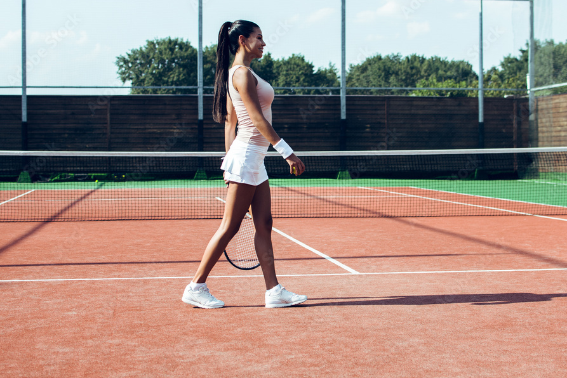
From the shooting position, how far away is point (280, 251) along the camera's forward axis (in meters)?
6.62

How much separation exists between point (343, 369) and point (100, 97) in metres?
18.6

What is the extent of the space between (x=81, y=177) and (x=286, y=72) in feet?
114

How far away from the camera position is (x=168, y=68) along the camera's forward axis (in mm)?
61597

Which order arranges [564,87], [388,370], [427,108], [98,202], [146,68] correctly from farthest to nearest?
1. [146,68]
2. [427,108]
3. [564,87]
4. [98,202]
5. [388,370]

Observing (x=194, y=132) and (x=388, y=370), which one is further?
(x=194, y=132)

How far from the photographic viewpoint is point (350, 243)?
7.17 metres

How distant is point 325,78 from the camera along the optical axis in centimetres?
5321

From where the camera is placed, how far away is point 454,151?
10.7 meters

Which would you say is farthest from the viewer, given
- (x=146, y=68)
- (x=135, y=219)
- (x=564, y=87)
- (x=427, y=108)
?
(x=146, y=68)

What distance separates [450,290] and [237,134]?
190 centimetres

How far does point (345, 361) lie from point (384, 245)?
400cm

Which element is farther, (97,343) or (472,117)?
(472,117)

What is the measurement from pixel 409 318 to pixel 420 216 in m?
6.36

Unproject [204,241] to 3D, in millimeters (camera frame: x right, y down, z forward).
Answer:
(-885, 591, 7345)

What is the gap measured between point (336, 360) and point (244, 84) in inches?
67.9

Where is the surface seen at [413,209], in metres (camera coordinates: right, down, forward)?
(2.24, 0.36, 11.29)

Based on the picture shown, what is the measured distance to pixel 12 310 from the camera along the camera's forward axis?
13.4 ft

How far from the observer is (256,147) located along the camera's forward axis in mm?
4055

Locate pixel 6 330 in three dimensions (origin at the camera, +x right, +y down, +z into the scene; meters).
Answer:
(-1.51, 0.78, 3.62)

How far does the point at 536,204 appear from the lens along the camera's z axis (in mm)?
11912

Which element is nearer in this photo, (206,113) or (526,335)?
(526,335)

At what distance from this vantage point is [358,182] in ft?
64.5
